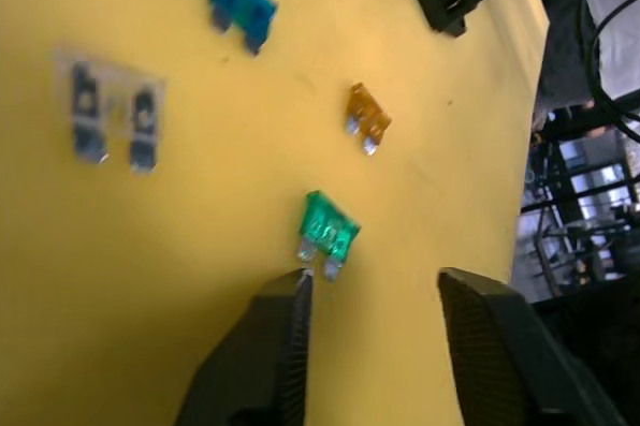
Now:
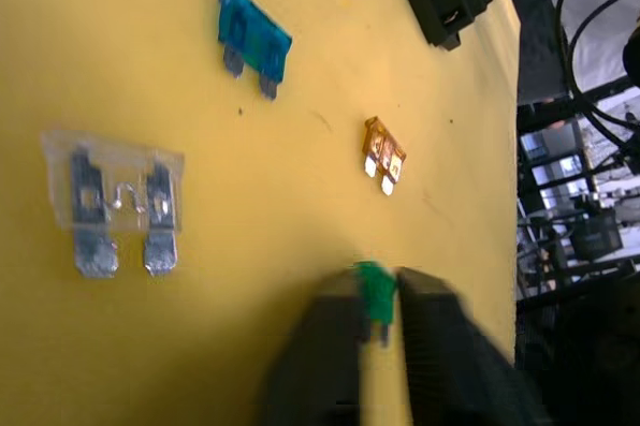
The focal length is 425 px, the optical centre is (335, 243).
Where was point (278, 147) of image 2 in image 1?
[259, 93]
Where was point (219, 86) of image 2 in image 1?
[207, 37]
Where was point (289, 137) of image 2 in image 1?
[270, 87]
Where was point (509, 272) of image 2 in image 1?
[507, 250]
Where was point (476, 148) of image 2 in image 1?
[478, 131]
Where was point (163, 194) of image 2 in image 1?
[149, 111]
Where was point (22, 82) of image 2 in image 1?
[39, 9]
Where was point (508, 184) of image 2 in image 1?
[514, 168]
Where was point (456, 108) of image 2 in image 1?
[458, 91]
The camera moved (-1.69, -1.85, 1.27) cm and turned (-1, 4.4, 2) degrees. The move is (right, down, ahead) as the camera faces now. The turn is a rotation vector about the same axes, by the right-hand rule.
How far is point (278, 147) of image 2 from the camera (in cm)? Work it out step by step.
In image 1: (259, 93)
Lens distortion: small
Without the rotation = (259, 93) rotated by (1, -4.4, -2) degrees = (219, 85)
Parallax in y = 85 - 147 = -62 px
Pixels from centre = 85 - 243 = -158 px
Depth = (focal length · move down - pixels from centre · move ahead) / parallax = (425 · (-1.85) - (-158) · 1.27) / (-62) = (-786.25 - (-200.66)) / (-62) = -585.59 / (-62) = 9.4 cm
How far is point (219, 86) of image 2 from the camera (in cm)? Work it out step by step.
In image 1: (207, 37)
Lens distortion: small
Without the rotation = (207, 37) rotated by (1, -4.4, -2) degrees = (162, 27)
Parallax in y = 27 - 86 = -59 px
Pixels from centre = 27 - 243 = -216 px
Depth = (focal length · move down - pixels from centre · move ahead) / parallax = (425 · (-1.85) - (-216) · 1.27) / (-59) = (-786.25 - (-274.32)) / (-59) = -511.93 / (-59) = 8.7 cm
